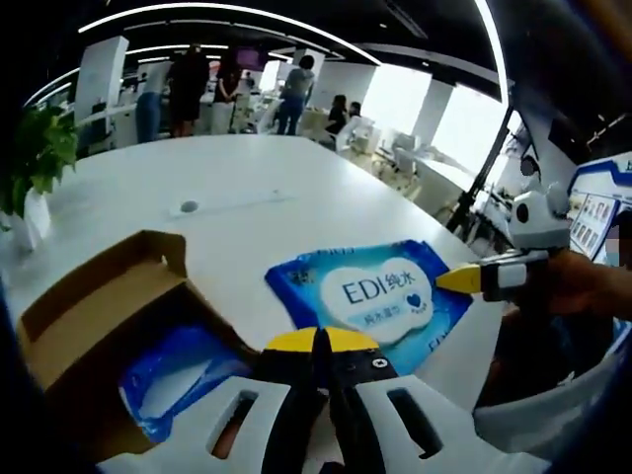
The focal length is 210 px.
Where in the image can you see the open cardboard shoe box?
[94,311]

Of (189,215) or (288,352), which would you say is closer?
(288,352)

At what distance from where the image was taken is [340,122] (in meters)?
2.718

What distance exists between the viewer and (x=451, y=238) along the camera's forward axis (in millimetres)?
588

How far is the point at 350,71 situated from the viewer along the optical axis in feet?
15.497

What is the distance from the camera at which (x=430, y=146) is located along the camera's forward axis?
3829mm

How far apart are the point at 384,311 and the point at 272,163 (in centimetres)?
61.3

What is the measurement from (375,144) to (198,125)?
3583 mm

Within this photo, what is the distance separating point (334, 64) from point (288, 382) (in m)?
7.329

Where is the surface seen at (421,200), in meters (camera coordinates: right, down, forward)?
(1.137, -0.406, 2.215)

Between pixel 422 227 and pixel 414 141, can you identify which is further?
pixel 414 141

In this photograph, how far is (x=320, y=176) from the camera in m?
0.653

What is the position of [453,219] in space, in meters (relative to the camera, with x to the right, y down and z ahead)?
(0.582, -0.072, 0.799)

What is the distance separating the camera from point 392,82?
413.5 cm

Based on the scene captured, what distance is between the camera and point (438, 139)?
391.8cm

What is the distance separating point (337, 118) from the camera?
8.902 ft

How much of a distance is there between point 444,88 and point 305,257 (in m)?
5.555
